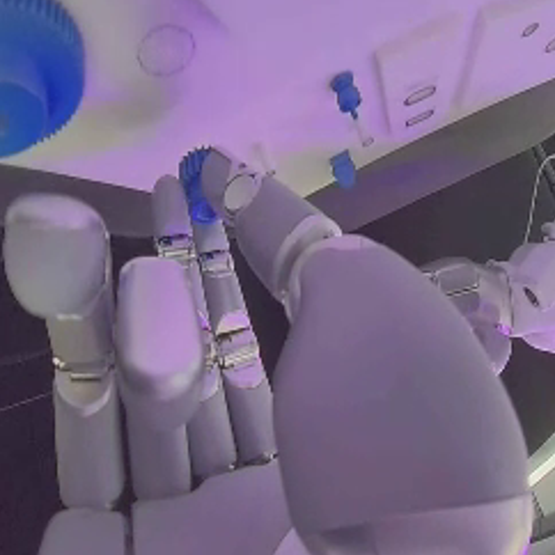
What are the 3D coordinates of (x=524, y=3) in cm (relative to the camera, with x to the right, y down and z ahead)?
(13.7, -12.5, 11.3)

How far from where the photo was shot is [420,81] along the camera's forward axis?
17.0 cm

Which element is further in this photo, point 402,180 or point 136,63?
point 402,180

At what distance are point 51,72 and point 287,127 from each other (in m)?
0.146

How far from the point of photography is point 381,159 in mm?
313

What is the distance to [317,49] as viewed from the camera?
0.132 meters

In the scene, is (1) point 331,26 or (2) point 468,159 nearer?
(1) point 331,26

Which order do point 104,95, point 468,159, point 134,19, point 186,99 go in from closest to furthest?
point 134,19, point 104,95, point 186,99, point 468,159

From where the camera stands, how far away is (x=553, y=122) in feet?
1.225

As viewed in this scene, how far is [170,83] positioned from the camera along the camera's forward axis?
0.122m

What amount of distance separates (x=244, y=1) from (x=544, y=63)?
260 mm

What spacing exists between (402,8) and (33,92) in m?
0.151

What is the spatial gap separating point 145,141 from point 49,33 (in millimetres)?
87

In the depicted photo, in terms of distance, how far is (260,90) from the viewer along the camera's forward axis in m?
0.150

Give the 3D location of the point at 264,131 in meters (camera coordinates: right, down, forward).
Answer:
(-0.008, -0.075, 0.190)

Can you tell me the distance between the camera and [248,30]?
0.324 ft

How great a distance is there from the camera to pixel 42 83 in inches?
2.83

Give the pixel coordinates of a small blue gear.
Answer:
[198,173]
